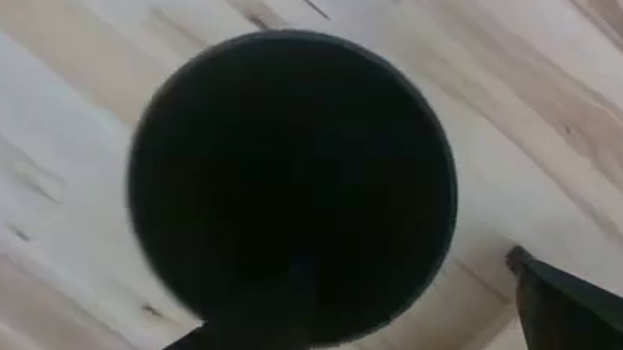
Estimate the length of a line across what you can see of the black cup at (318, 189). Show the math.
True size: about 7.6 cm
Endpoints: (134, 144), (454, 223)
Apparent size = sqrt((454 - 134)^2 + (223 - 144)^2) = 330 px
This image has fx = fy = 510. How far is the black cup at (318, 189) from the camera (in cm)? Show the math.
Distance = focal length * true size / apparent size = 510 * 7.6 / 330 = 11.7 cm
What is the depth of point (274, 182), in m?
0.119
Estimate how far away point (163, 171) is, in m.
0.117
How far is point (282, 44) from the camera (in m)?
0.109
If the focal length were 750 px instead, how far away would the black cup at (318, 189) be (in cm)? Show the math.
Distance = focal length * true size / apparent size = 750 * 7.6 / 330 = 17.3 cm
